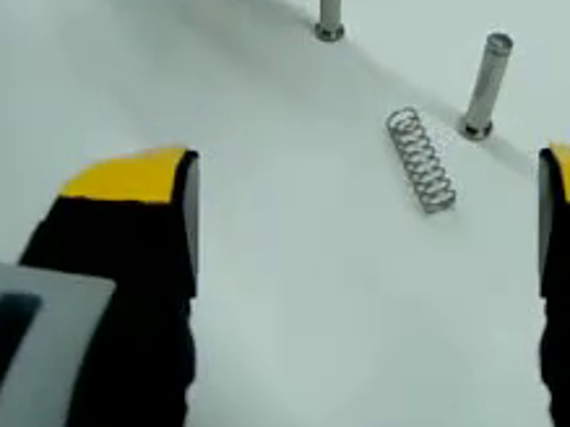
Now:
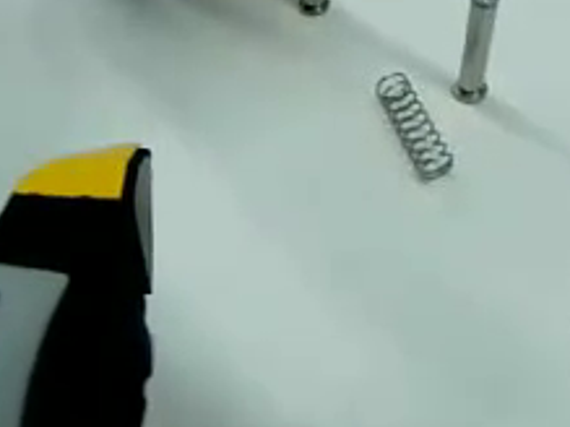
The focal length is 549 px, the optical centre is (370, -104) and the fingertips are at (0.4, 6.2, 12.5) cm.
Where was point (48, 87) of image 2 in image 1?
[62, 94]
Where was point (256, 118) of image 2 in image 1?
[269, 141]
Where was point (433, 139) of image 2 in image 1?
[438, 174]
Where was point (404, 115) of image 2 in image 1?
[412, 149]
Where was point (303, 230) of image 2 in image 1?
[311, 254]
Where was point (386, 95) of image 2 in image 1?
[396, 128]
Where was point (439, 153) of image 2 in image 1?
[444, 188]
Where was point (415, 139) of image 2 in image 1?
[421, 173]
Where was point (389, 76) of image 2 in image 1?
[399, 111]
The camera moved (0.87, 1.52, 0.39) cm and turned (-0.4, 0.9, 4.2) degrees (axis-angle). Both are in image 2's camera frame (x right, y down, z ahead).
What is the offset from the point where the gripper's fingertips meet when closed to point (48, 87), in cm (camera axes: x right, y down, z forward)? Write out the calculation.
Same point in image 1: (62, 94)
Lens distortion: too large to triangulate
Estimated depth ≈ 22.7 cm
Right of the camera ≈ -16.0 cm
Down from the camera ≈ 9.5 cm
Offset = (right, down, depth) - fingertips = (-16.0, 9.5, 22.7) - (0.4, 6.2, 12.5) = (-16.4, 3.3, 10.2) cm
If I closed now, would that point be between the fingertips? no
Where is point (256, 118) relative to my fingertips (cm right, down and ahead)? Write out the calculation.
Same point in image 1: (269, 141)
Lens distortion: too large to triangulate
Estimated depth ≈ 22.3 cm
Right of the camera ≈ -5.0 cm
Down from the camera ≈ 9.7 cm
Offset = (right, down, depth) - fingertips = (-5.0, 9.7, 22.3) - (0.4, 6.2, 12.5) = (-5.4, 3.5, 9.8) cm
If I closed now, would that point be between the fingertips? no
